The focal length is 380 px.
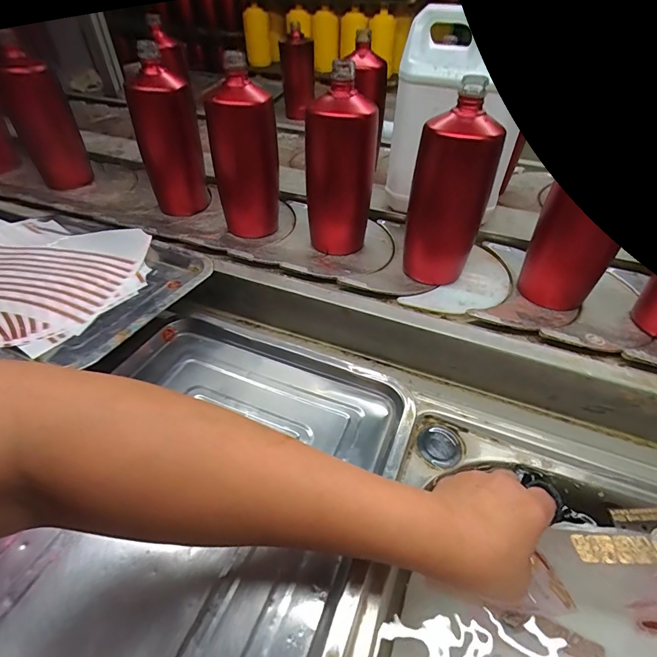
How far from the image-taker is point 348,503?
0.662 feet

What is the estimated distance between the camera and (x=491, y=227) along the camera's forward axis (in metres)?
0.55

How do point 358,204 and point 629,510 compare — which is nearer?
point 629,510

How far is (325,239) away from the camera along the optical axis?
1.682ft

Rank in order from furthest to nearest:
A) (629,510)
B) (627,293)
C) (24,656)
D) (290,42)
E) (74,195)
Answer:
(290,42) > (74,195) > (627,293) > (629,510) > (24,656)

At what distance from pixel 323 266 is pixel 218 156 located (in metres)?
0.19

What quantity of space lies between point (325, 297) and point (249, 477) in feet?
0.87

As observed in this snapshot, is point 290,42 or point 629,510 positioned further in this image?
point 290,42

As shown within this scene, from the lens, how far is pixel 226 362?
39.7 cm

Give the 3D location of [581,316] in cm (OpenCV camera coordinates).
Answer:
(28.6, -1.4, 43.5)

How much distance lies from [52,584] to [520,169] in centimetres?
84.4

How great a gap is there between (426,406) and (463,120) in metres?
0.28

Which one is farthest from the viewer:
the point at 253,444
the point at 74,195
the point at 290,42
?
the point at 290,42

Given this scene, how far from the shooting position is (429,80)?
0.46m

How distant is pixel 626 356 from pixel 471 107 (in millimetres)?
290

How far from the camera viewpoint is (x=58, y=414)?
155mm

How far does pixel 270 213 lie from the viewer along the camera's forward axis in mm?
541

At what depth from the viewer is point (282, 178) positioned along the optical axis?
2.138 feet

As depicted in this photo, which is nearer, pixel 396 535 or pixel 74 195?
pixel 396 535

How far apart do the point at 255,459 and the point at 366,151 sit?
0.38m

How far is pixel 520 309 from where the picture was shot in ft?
1.44

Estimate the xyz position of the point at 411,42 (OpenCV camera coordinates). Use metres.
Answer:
(0.097, -0.335, 0.449)

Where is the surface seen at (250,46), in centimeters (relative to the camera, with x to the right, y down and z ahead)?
(-26.4, -96.0, 130.7)
